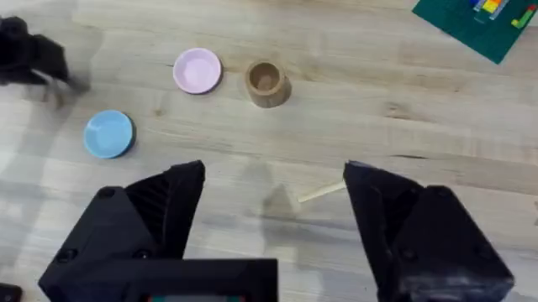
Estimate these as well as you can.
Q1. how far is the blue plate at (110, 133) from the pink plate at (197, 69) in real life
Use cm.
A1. about 17.6 cm

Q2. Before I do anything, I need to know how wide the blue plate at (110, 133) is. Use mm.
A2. about 85 mm

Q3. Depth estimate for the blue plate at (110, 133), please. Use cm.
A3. about 49.7 cm

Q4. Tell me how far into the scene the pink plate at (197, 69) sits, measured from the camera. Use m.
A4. about 0.508 m

